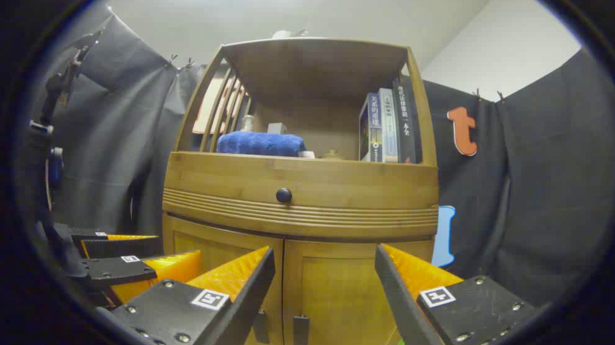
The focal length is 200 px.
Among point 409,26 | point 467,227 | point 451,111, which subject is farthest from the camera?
point 409,26

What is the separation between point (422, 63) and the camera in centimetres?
220.5

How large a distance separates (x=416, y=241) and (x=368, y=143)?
0.302 meters

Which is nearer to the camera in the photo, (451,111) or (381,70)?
(381,70)

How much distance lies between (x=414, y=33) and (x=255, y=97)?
7.912 ft

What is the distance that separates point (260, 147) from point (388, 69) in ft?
1.655

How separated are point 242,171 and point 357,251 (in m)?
0.239

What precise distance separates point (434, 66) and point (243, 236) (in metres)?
3.165

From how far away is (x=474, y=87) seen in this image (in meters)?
1.223

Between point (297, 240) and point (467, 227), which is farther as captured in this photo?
point (467, 227)

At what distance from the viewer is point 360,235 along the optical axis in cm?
28.5

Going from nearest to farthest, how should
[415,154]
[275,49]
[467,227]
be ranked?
1. [415,154]
2. [275,49]
3. [467,227]

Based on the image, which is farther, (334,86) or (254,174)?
(334,86)

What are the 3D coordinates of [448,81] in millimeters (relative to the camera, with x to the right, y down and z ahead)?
(1662, -1233, 1698)

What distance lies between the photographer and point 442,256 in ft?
2.010

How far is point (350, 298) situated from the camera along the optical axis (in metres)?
0.283

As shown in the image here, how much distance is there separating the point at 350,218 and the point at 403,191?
101 millimetres

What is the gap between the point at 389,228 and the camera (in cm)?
28.4

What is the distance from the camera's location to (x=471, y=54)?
1231 mm

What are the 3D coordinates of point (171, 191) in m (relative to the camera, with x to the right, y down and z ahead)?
(-0.261, 0.044, 0.316)

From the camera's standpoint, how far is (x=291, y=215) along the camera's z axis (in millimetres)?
300

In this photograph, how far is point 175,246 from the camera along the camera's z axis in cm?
30.8

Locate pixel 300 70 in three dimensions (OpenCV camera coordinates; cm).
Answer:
(-3.2, -39.8, 60.2)
